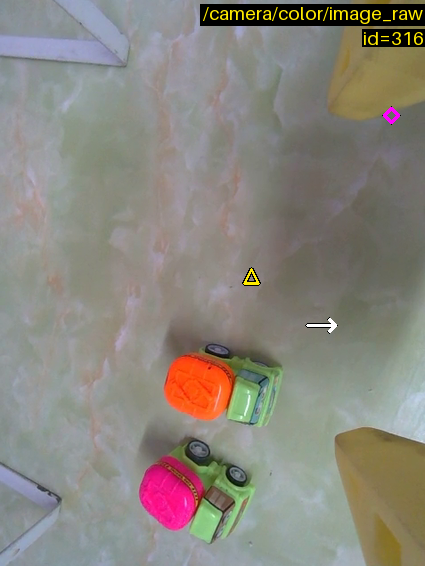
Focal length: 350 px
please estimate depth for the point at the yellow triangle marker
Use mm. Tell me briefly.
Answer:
Close to 175 mm.
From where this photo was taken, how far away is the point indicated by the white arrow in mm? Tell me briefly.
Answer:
Close to 163 mm.
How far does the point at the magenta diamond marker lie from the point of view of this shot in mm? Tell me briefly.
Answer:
149 mm, roughly.
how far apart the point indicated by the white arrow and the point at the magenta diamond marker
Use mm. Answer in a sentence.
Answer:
That's roughly 96 mm.
